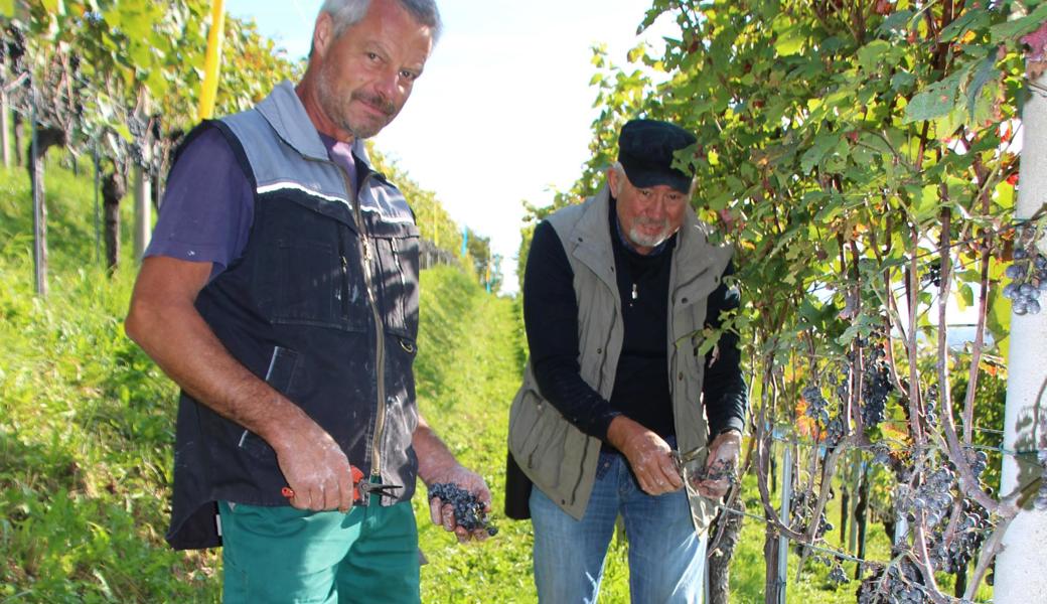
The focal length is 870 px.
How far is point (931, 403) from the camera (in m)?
1.95
